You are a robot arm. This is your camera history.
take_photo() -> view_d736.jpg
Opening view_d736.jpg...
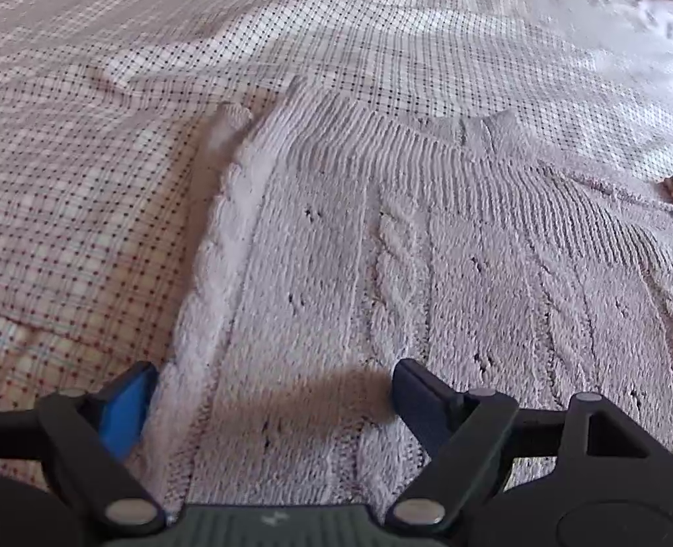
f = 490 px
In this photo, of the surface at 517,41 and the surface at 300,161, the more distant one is the surface at 517,41.
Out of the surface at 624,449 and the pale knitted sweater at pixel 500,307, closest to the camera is the surface at 624,449.
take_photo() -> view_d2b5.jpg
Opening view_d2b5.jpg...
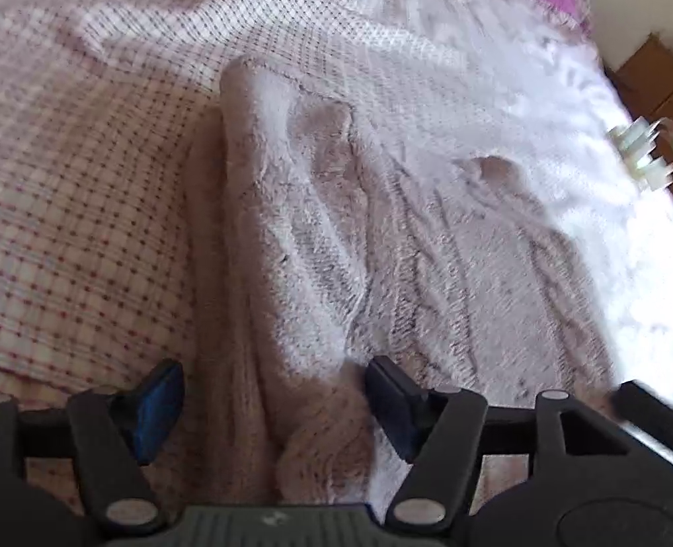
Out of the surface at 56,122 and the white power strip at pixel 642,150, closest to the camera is the surface at 56,122.
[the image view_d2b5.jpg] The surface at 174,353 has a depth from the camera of 15.7 centimetres.
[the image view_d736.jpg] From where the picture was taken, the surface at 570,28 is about 54.1 centimetres away.
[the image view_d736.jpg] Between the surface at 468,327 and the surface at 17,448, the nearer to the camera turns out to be the surface at 17,448.
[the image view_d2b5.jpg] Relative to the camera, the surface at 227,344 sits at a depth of 15.1 centimetres.
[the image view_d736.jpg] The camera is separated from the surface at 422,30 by 40.4 centimetres.
